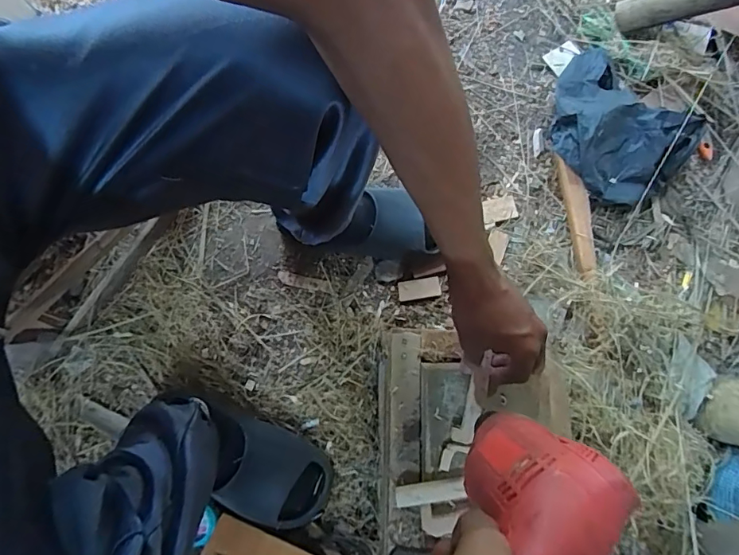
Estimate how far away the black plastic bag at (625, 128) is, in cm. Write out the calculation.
Endpoints: (559, 76), (685, 162)
Actual size ≈ 23.9 cm
Size in the image = √((685 - 559)² + (162 - 76)²) = 153 px
Focal length ≈ 460 px
Depth = focal length · actual size / size in the image = 460 · 23.9 / 153 = 71.9 cm
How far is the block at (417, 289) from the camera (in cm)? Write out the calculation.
Endpoints: (398, 293), (441, 287)
Actual size ≈ 6.5 cm
Size in the image = √((441 - 398)² + (293 - 287)²) = 43 px
Depth = focal length · actual size / size in the image = 460 · 6.5 / 43 = 69.5 cm
